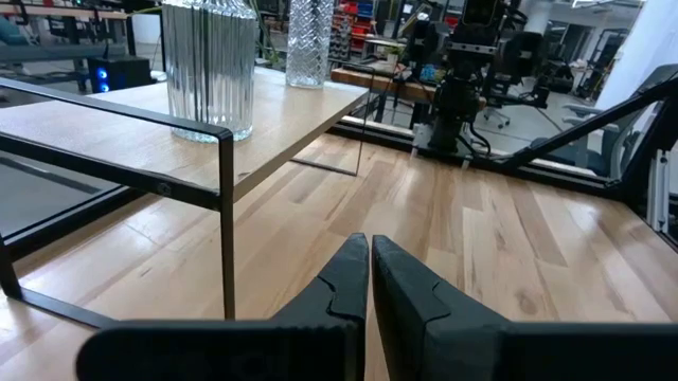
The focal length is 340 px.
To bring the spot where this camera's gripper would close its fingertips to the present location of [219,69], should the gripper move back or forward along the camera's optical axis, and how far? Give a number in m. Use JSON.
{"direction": "forward", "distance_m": 0.114}

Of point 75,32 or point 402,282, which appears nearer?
point 402,282

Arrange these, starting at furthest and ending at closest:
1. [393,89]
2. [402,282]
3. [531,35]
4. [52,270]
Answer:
1. [393,89]
2. [531,35]
3. [52,270]
4. [402,282]

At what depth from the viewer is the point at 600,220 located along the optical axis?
22.31 inches

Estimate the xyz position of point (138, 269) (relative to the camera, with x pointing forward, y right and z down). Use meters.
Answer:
(0.333, -0.199, 0.075)

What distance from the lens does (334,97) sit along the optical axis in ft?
1.437

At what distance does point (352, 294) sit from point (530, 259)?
0.443 m

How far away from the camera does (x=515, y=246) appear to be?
459mm

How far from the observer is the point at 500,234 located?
483mm

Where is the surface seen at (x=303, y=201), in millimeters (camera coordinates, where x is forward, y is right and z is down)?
(493, -54, 12)

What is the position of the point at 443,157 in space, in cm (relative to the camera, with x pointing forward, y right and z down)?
(72.2, 21.5, -7.6)

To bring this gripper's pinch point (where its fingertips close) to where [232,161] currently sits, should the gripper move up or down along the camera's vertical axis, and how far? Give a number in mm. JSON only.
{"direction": "up", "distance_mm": 35}

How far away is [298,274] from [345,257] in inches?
11.00

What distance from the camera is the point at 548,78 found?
1.505 m

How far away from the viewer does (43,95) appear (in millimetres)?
179

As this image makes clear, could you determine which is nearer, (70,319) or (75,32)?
(70,319)

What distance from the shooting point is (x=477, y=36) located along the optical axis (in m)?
0.529

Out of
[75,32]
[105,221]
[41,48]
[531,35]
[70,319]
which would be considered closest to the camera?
[70,319]

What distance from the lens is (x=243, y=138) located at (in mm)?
260

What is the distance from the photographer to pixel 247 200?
1.563ft

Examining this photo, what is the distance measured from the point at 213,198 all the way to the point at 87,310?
0.198 meters

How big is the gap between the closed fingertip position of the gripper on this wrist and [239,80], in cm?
17.9

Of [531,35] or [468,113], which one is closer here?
[531,35]

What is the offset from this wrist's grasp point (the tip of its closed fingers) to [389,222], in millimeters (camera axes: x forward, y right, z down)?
(362, 56, 22)

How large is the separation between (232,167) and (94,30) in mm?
3972

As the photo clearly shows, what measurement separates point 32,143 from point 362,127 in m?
0.665

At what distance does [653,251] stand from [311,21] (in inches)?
23.05
